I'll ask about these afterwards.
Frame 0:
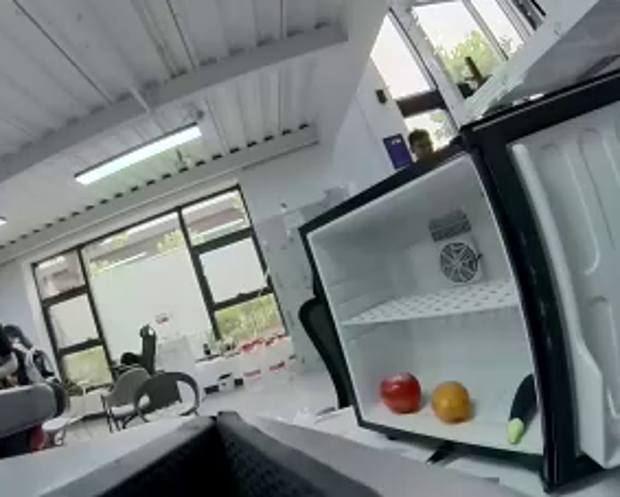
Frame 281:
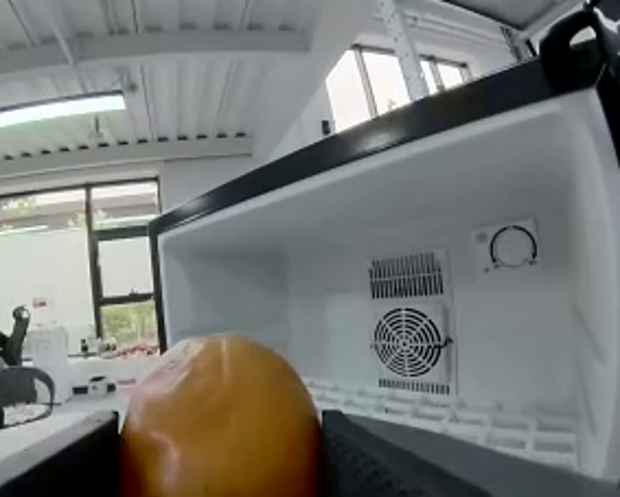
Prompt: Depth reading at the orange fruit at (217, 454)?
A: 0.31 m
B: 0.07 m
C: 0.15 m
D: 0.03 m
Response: B

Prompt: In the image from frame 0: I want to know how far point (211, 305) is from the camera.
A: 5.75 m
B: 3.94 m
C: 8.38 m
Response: B

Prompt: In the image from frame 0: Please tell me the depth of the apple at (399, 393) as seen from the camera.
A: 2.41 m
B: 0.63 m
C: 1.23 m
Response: B

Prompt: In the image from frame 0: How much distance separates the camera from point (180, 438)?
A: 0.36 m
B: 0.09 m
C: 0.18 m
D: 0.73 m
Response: B

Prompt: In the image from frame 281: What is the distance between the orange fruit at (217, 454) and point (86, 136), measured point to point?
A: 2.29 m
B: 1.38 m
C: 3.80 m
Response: C

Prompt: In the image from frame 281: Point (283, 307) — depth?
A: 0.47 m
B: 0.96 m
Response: A

